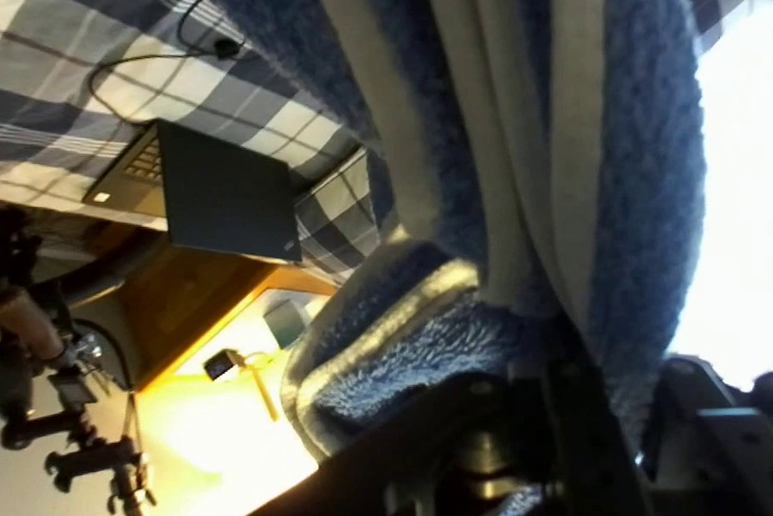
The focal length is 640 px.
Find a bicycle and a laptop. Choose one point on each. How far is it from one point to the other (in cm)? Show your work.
Bicycle: at (16, 246), depth ≈ 122.7 cm
Laptop: at (224, 191), depth ≈ 121.5 cm
Gap across the image ≈ 41.7 cm
Depth gap = 122.7 − 121.5 = 1.2 cm
Total distance = √(gap across the image² + depth gap²) = √(41.7² + 1.2²) = 41.7 cm
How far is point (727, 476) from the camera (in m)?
0.09
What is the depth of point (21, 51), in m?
0.85
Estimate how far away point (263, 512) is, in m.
0.09
